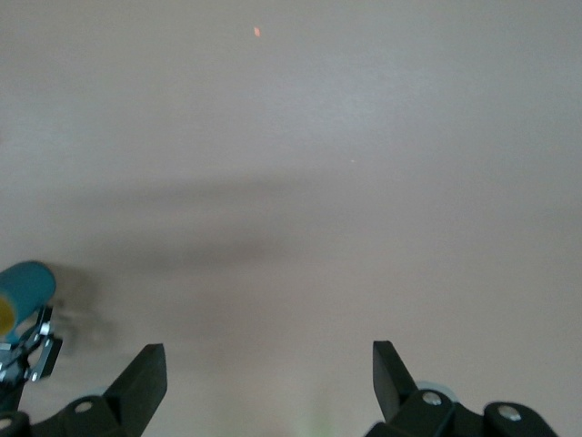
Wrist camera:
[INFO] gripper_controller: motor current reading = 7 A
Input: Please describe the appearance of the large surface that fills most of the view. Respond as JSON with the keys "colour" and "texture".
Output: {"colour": "grey", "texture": "smooth"}
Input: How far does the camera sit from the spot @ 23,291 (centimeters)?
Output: Approximately 50.8 centimeters.
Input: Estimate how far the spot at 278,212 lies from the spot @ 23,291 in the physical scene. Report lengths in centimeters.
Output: They're about 39.1 centimeters apart.
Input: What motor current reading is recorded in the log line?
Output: The recorded motor current reading is 7 A.
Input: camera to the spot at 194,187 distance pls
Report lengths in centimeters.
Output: Maybe 54.4 centimeters.
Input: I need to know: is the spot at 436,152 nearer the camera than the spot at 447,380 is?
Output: Yep.
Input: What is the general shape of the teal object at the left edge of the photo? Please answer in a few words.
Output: Roughly cylindrical
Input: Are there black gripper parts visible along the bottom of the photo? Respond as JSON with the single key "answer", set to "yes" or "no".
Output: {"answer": "yes"}
